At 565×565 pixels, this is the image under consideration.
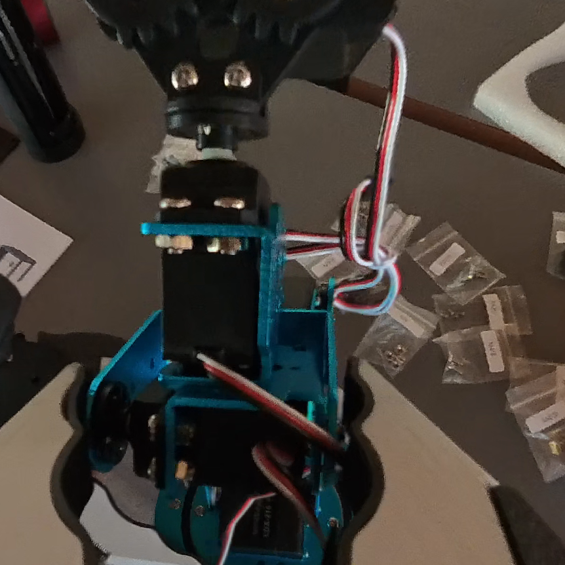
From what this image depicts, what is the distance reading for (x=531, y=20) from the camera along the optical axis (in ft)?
1.843

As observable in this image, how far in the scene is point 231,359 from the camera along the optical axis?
0.381ft

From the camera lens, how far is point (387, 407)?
110 mm

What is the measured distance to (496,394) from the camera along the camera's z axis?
371 millimetres

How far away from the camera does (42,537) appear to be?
2.74 inches

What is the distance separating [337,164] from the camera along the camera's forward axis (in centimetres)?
48.7

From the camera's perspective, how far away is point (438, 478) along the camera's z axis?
89 mm

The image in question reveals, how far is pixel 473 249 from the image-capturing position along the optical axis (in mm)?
435

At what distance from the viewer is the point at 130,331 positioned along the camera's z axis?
40.7 centimetres
